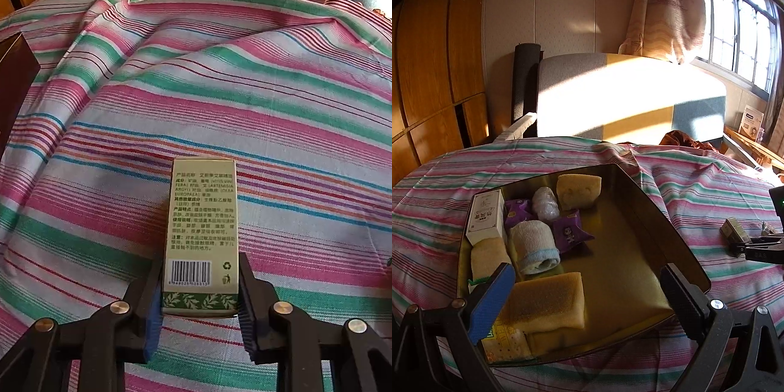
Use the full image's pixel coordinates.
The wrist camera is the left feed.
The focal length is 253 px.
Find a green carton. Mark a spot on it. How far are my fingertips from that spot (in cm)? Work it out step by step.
Where the fingertips would meet: pixel (202, 262), depth: about 12.9 cm
Green carton: pixel (202, 230), depth: about 10.1 cm
Forward = object depth - fingertip depth = 10.1 - 12.9 = -2.8 cm
Right of the fingertips: about 0.0 cm
Down from the fingertips: about -2.1 cm
Total distance = sqrt(forward^2 + right^2 + down^2) = sqrt((-2.8)^2 + 0.0^2 + (-2.1)^2) = 3.5 cm
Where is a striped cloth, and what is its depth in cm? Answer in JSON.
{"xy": [308, 119], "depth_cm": 17.2}
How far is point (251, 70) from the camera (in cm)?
19.4
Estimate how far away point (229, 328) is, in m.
0.11
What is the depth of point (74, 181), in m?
0.15
